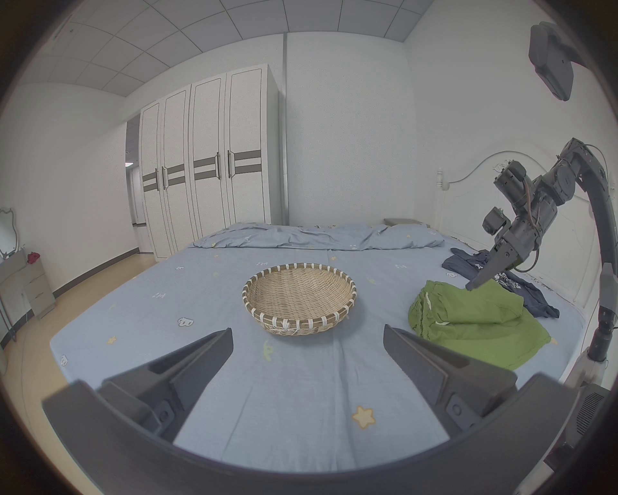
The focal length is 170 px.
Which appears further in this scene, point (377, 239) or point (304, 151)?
point (304, 151)

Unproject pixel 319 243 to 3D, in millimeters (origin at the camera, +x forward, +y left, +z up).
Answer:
(921, -57, 26)

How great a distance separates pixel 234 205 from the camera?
4.555ft

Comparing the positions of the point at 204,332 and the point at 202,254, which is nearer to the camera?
the point at 204,332

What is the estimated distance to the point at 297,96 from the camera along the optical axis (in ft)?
4.828

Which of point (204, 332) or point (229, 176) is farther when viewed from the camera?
point (229, 176)

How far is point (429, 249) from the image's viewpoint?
2.835 feet

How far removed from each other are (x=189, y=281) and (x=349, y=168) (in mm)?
1798

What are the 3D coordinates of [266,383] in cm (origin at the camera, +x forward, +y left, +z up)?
(23.8, 7.4, -23.6)

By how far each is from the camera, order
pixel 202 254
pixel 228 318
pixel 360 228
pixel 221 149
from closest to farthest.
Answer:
pixel 228 318 → pixel 202 254 → pixel 360 228 → pixel 221 149

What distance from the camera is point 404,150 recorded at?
5.312ft

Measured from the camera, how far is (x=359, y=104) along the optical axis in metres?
1.479

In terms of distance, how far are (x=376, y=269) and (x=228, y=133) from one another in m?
1.536

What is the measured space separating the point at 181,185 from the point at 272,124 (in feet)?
3.445

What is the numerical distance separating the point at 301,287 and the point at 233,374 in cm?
31.8

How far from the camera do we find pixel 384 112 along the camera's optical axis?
1.484 metres

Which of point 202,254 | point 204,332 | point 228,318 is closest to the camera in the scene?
point 204,332

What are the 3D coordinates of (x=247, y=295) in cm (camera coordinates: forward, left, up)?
(38.6, 15.0, -11.5)

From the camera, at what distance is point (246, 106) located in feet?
3.617

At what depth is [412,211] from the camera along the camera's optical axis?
1.837 metres

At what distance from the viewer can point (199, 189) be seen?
1.337m

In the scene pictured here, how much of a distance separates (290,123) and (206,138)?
2.991 ft

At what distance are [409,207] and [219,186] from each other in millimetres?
2084
